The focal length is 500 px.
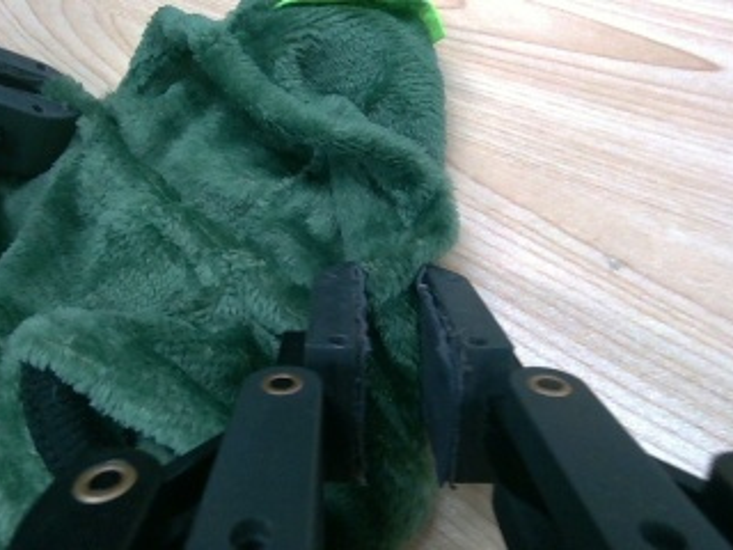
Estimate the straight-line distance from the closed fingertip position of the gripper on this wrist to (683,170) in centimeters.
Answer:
7.8

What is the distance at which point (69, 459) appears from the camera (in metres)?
0.07

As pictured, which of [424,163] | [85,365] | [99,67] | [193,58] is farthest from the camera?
[99,67]

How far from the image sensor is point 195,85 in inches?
5.41

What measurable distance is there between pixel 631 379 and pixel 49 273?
119 mm

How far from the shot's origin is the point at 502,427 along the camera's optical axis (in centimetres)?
6.7

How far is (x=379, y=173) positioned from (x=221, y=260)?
3.5 cm

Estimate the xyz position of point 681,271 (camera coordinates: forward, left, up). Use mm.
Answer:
(110, -68, 1)

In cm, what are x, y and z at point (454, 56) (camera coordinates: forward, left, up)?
(14.7, -2.6, 6.5)

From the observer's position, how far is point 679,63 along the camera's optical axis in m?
0.13

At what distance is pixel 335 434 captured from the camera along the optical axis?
0.07 metres

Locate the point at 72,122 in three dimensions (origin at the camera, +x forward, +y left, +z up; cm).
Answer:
(13.1, 8.0, 4.1)

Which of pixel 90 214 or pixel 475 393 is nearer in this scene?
pixel 475 393

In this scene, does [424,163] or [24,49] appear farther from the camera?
[24,49]

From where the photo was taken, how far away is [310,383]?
0.220 ft

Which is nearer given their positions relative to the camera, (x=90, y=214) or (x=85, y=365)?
(x=85, y=365)

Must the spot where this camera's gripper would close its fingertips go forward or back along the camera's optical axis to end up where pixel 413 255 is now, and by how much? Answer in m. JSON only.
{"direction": "back", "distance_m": 0.018}

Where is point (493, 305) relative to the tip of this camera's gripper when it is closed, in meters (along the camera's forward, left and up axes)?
(0.001, -0.025, -0.001)

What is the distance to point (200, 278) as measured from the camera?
9.2 centimetres

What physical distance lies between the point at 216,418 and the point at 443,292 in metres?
0.04

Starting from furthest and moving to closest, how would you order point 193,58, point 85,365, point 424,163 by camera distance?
point 193,58, point 424,163, point 85,365

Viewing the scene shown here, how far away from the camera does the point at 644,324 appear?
10.7 centimetres

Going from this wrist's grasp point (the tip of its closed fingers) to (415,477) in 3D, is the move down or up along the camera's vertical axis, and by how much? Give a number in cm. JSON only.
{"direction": "down", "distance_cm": 2.6}

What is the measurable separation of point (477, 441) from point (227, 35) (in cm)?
9.6

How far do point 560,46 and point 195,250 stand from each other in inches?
4.57

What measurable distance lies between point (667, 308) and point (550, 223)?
0.100 ft

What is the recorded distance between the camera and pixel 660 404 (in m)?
0.10
